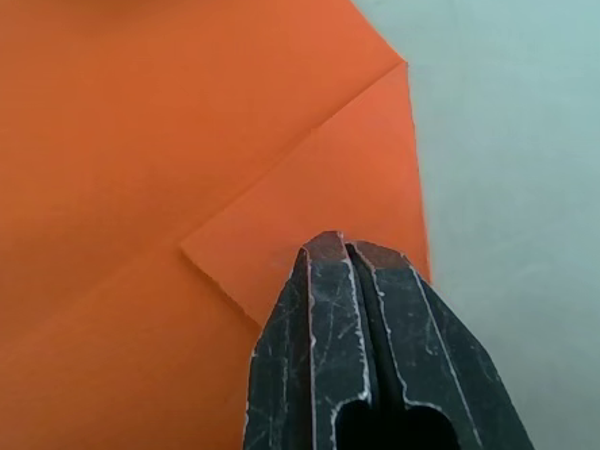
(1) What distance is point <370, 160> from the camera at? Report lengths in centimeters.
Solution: 12.1 centimeters
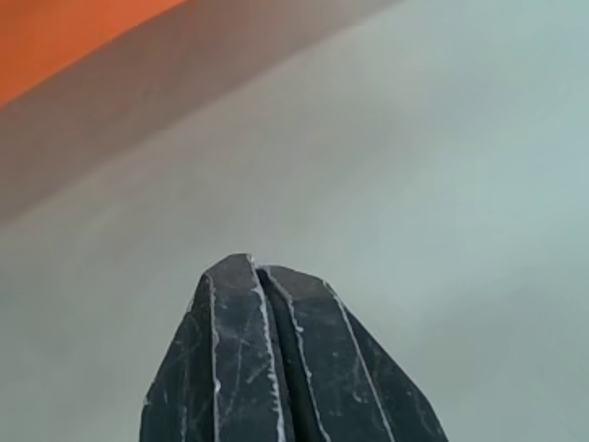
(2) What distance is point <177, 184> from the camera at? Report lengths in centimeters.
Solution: 15.0 centimeters
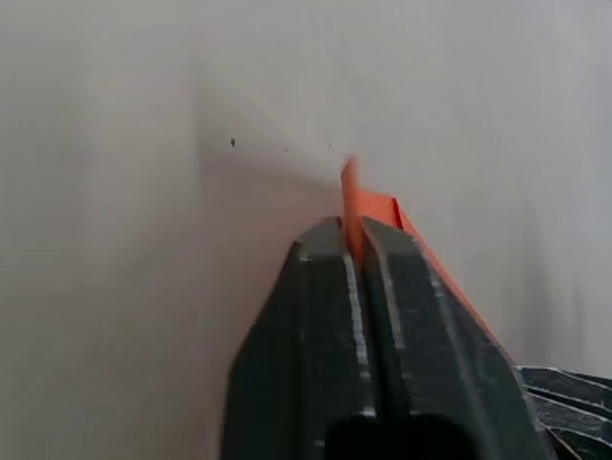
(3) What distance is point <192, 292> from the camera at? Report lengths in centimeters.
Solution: 9.8 centimeters
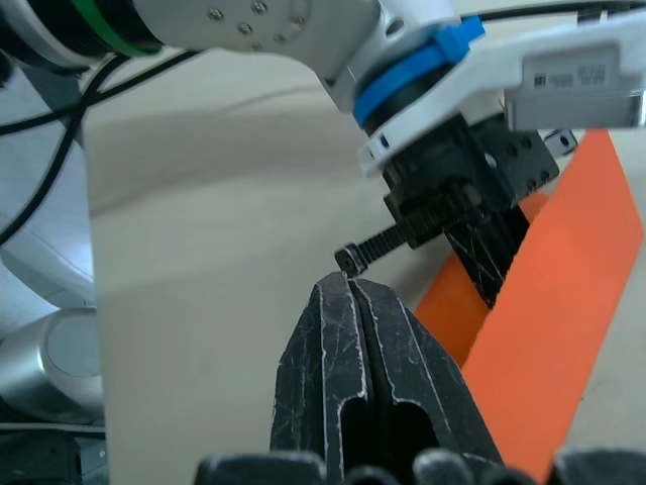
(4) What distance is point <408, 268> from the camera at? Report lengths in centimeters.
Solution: 18.4 centimeters
